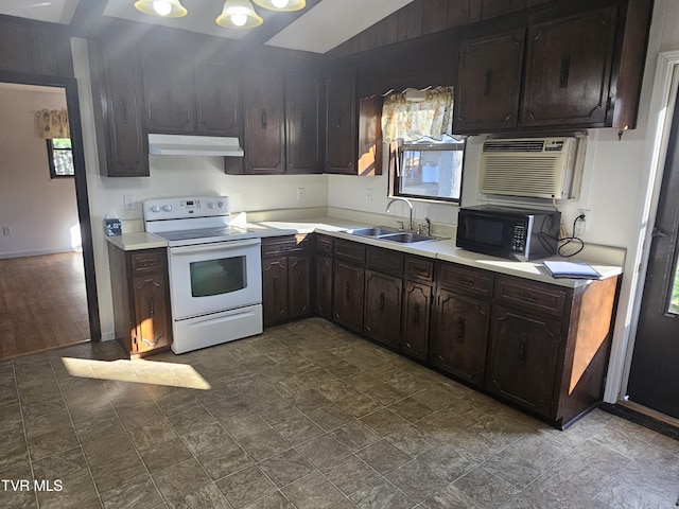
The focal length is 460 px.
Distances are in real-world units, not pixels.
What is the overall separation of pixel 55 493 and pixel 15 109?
6058mm

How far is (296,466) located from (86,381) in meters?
1.68

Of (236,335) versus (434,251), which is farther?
(236,335)

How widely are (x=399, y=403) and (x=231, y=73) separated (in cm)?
286

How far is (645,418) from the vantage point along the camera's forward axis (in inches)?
106

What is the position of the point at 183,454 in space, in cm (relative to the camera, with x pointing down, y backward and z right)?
(102, -234, -80)

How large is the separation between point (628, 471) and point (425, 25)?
3006 mm

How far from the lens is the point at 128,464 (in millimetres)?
2250

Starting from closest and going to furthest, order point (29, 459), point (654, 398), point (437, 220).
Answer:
point (29, 459)
point (654, 398)
point (437, 220)

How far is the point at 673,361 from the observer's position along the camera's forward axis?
104 inches

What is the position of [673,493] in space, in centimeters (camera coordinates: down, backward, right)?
(110, -212, 154)

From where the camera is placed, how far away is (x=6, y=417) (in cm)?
262

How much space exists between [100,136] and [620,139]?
3436 millimetres

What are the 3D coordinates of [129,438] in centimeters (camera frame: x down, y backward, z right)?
(99, -246, -112)

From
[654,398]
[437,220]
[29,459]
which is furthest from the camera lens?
[437,220]

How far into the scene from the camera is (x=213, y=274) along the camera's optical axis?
3.62 metres

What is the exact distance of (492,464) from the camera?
90.1 inches

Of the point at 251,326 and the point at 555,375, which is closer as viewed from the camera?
the point at 555,375

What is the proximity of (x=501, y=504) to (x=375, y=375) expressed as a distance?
1.29m

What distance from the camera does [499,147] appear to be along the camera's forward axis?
3.09 meters

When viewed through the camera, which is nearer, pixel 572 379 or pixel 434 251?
pixel 572 379

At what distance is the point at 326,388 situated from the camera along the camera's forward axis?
119 inches

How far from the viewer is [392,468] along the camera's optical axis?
2262 mm
